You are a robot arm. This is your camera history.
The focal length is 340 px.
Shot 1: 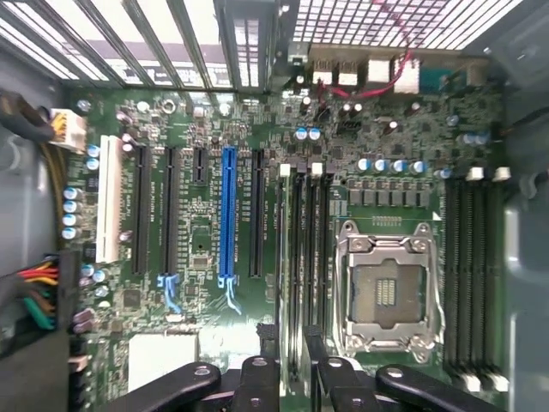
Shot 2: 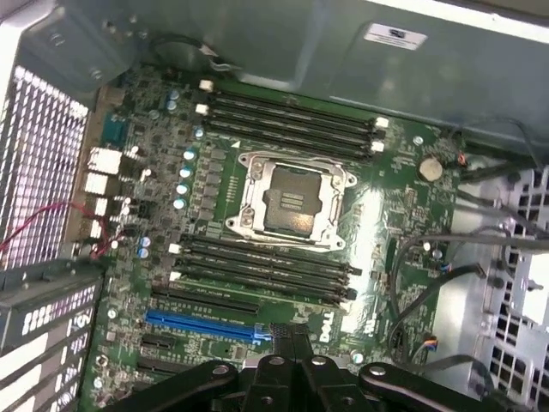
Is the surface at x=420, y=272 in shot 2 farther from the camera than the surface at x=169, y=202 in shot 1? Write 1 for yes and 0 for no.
1
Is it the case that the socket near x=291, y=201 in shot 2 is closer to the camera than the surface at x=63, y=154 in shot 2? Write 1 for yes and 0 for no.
0
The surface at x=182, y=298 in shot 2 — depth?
10.8 inches
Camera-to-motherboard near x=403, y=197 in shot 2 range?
11.6 inches
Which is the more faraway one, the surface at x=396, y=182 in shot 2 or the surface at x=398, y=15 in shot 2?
The surface at x=396, y=182 in shot 2
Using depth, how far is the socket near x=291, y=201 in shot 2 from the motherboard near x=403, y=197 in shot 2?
3.9 inches
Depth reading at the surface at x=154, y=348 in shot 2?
11.0 inches
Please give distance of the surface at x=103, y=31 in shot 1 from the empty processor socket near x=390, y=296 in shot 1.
9.5 inches
